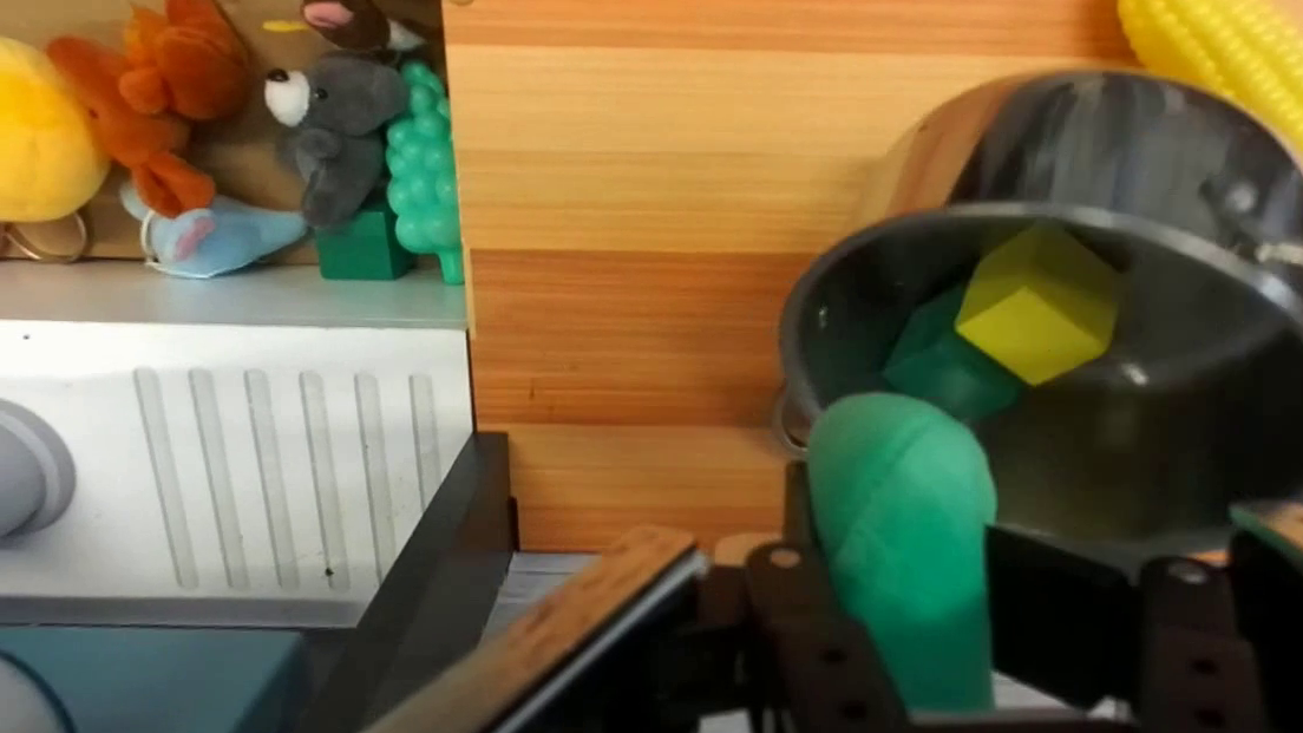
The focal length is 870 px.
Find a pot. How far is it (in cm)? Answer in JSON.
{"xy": [1151, 178], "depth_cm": 17.9}
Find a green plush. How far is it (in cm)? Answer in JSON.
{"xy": [899, 476], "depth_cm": 13.9}
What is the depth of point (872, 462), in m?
0.14
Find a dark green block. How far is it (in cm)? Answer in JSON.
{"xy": [359, 249], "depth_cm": 35.7}
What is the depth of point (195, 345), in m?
0.29
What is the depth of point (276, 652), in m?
0.26
